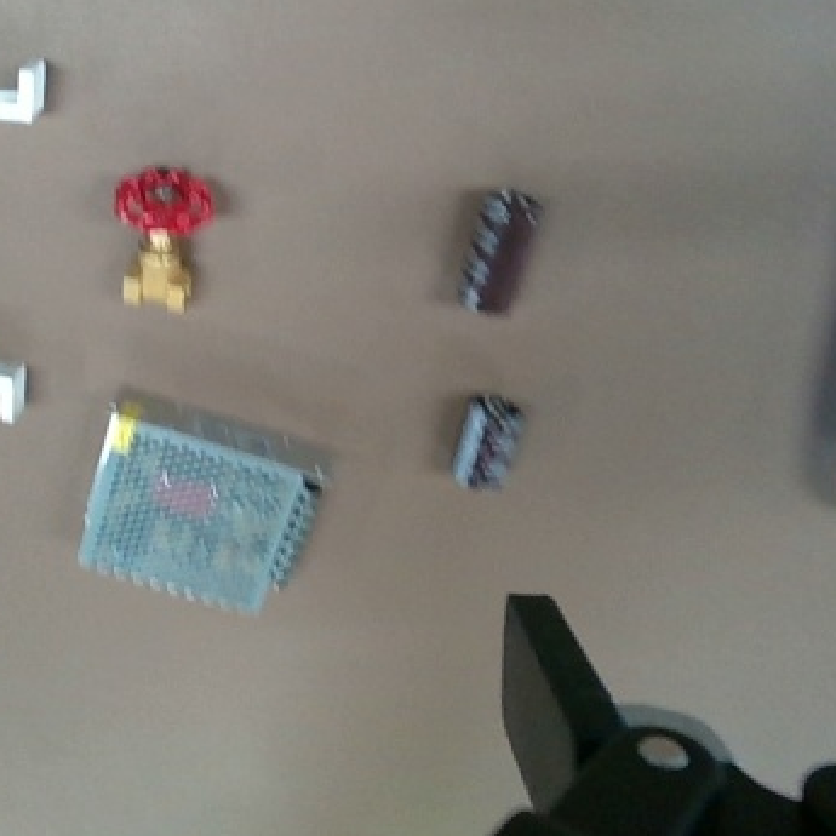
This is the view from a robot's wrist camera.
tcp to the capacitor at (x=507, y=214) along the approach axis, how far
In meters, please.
Around 0.329 m forward.
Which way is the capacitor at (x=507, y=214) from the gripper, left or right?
I'd say right.
